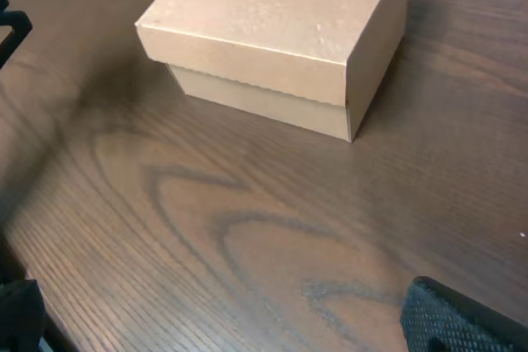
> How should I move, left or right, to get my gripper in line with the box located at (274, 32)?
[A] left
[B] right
[B] right
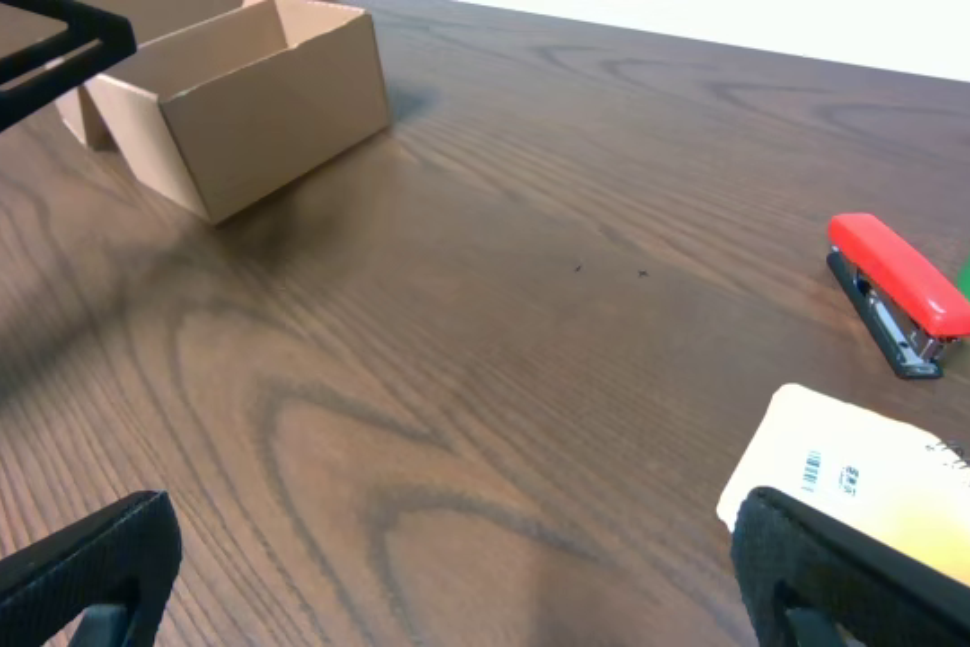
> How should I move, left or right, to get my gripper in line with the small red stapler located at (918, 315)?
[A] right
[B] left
[A] right
